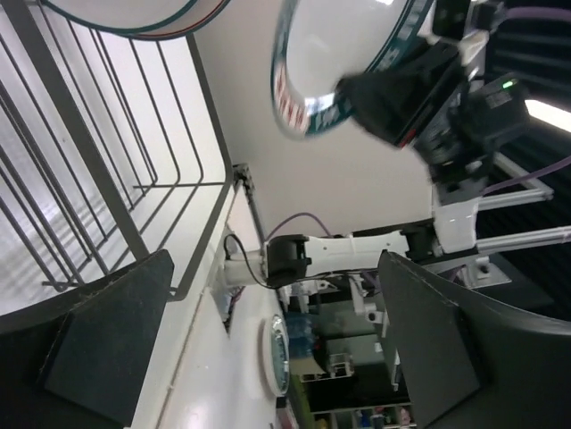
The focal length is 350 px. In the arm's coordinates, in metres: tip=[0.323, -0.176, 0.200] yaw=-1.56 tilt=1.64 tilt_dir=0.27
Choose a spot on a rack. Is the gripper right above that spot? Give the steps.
Rack: pixel (116, 165)
Spot straight below the gripper: left of the picture
Error right in the picture ~ 0.026 m
Error up in the picture ~ 0.240 m
Picture right, in the arm's axes = (cos(yaw), sin(yaw)) = (cos(-1.56), sin(-1.56)) = (0.011, -1.000)
Picture up, in the arm's axes = (-sin(yaw), cos(yaw)) = (1.000, 0.011)
Move = error right * picture right + error up * picture up = 0.026 * (0.011, -1.000) + 0.240 * (1.000, 0.011) = (0.240, -0.023) m
Goal = tip + move = (0.323, -0.176) + (0.240, -0.023) = (0.563, -0.199) m
Length of the move = sqrt(0.240**2 + (-0.023)**2) = 0.241 m
Lined up (within 0.02 m)? 0.241 >= 0.02, so no
